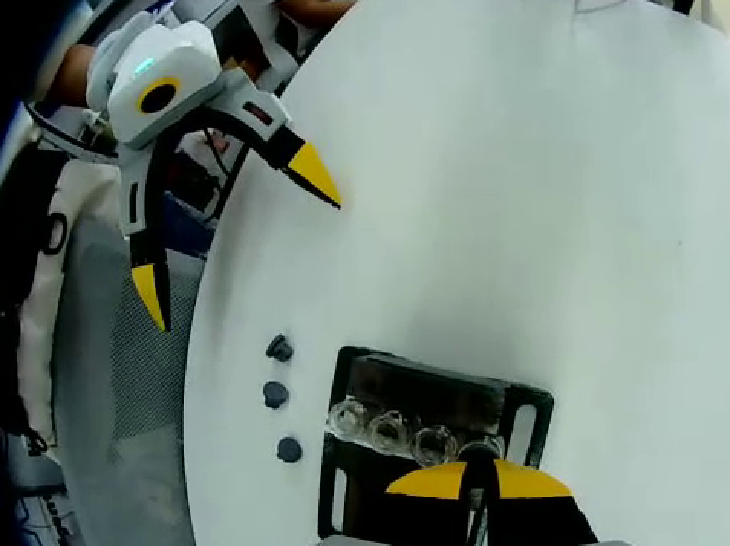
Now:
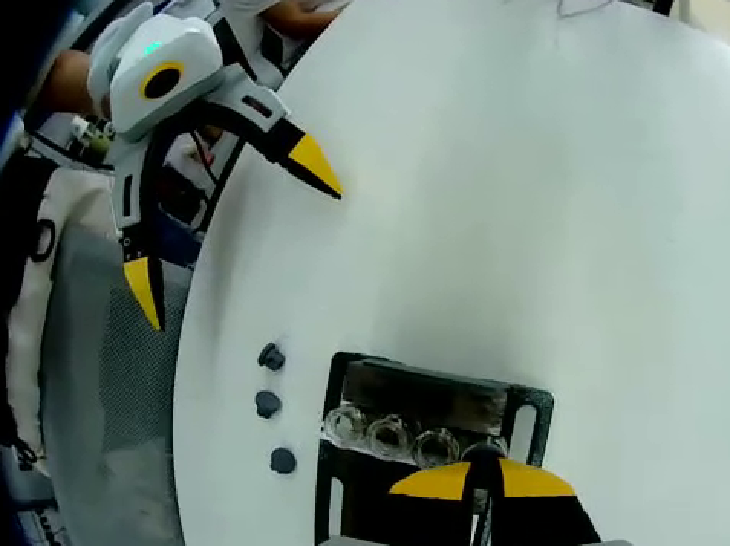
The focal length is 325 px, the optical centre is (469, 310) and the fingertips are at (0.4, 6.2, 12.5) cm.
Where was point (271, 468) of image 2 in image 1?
[277, 456]
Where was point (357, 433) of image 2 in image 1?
[359, 427]
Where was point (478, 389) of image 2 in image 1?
[478, 387]
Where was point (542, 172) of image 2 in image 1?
[553, 175]
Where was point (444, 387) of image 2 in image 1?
[446, 385]
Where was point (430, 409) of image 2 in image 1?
[432, 406]
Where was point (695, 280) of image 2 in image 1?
[701, 289]
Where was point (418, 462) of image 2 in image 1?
[416, 457]
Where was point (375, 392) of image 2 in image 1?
[378, 388]
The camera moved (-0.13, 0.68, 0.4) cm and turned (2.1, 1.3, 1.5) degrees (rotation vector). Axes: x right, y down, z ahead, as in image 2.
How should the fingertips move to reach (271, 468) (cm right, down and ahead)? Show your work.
Match in image 1: (277, 456)
Lens distortion: too large to triangulate
Depth ≈ 17.1 cm
Right of the camera ≈ -13.4 cm
Down from the camera ≈ 10.7 cm
Offset = (right, down, depth) - fingertips = (-13.4, 10.7, 17.1) - (0.4, 6.2, 12.5) = (-13.8, 4.5, 4.6) cm
Between the fingers? no
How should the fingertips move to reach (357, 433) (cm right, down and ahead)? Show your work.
Match in image 1: (359, 427)
Lens distortion: large, but it has little effect on this depth
With the camera's turn undone = (359, 427) rotated by (-2.1, -1.3, -1.5) degrees = (352, 445)
Shift in y = 445 - 433 = 12 px
Pixels from centre = 445 - 310 = 135 px
Depth = (focal length × move down - pixels from centre × move ahead) / shift = (325 × 0.68 - 135 × 0.4) / 12 = (221 - 54) / 12 = 167 / 12 = 13.9 cm
Right of the camera ≈ -5.3 cm
Down from the camera ≈ 5.8 cm
Offset = (right, down, depth) - fingertips = (-5.3, 5.8, 13.9) - (0.4, 6.2, 12.5) = (-5.7, -0.4, 1.4) cm
Between the fingers? no
